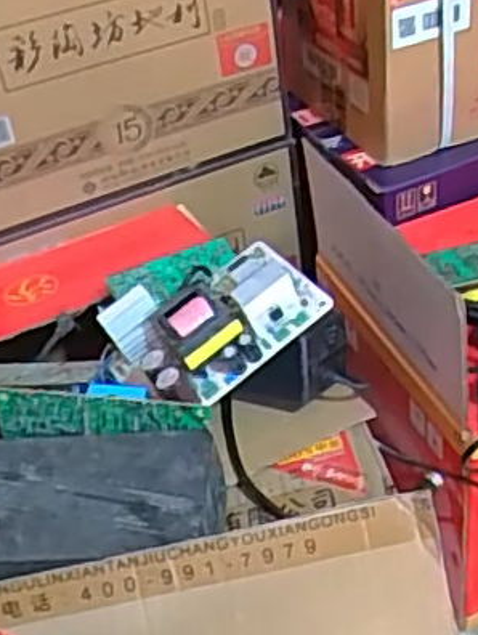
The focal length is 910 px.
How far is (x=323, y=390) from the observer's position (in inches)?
29.44

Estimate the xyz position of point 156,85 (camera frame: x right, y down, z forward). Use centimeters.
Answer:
(-8.8, -24.6, 96.3)

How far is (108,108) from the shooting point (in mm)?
958

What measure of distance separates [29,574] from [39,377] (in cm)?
20.8

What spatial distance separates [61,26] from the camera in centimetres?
89.1

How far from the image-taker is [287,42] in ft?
3.552

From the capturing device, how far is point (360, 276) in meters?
0.829

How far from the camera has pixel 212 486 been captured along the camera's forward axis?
0.622 metres

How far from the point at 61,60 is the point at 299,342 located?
16.11 inches

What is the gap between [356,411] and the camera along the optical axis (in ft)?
2.395

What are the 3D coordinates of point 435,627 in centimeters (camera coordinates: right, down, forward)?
(12.2, 19.2, 57.5)

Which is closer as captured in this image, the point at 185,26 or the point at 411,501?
the point at 411,501

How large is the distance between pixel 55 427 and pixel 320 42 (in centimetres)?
55.2

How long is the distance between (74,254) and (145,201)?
0.098 meters

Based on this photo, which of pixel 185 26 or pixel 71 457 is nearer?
pixel 71 457

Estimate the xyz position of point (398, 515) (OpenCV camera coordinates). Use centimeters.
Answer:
(9.7, 12.0, 56.1)

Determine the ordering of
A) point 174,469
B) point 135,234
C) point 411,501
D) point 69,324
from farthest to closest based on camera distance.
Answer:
point 135,234, point 69,324, point 174,469, point 411,501

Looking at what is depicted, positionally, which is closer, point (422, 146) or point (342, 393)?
point (342, 393)

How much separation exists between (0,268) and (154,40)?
0.293m

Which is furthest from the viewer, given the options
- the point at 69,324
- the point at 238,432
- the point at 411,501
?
the point at 69,324

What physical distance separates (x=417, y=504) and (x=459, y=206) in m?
0.487

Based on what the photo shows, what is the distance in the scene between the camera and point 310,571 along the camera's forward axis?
569 mm

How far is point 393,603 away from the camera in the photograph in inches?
22.58
